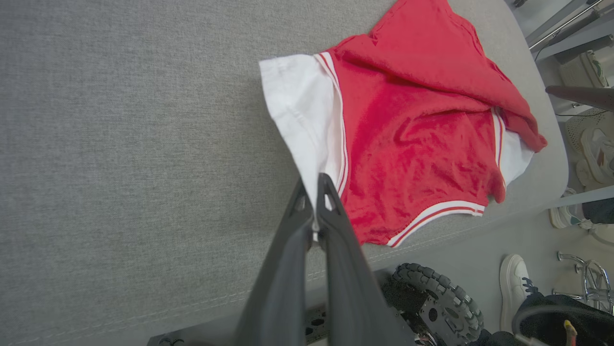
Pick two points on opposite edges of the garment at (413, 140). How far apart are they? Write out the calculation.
Real size ≈ 21.0 cm
Edges: (366, 34), (446, 215)
Size in the image = √((446 - 366)² + (215 - 34)²) = 198 px
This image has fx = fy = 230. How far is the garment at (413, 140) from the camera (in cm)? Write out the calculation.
Depth = focal length · real size / size in the image = 230 · 21.0 / 198 = 24.4 cm
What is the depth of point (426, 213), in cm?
24.5
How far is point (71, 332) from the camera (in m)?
0.132
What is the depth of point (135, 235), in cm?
14.8
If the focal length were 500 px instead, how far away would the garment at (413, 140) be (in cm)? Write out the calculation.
Depth = focal length · real size / size in the image = 500 · 21.0 / 198 = 53.0 cm
